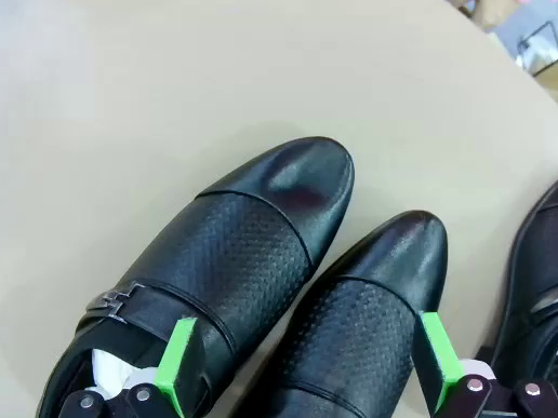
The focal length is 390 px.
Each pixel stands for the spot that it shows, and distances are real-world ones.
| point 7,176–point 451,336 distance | 35.9 cm. |
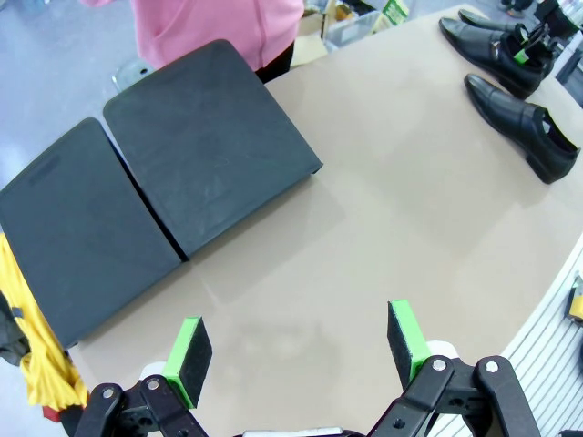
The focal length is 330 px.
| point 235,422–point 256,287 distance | 19.1 cm. |
